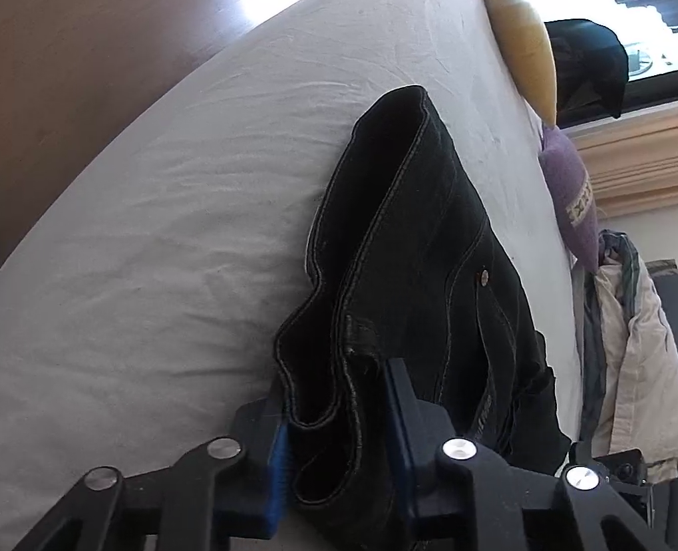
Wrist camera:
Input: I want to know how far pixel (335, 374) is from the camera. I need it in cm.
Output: 11.5
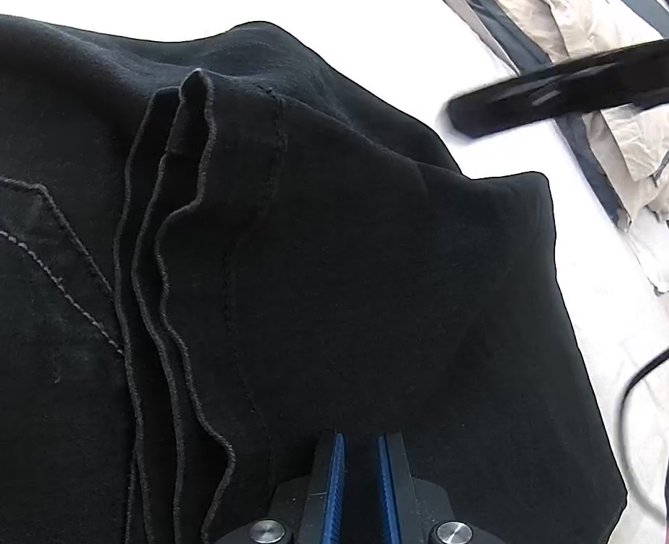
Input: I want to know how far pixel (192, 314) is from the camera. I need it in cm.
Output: 10.2
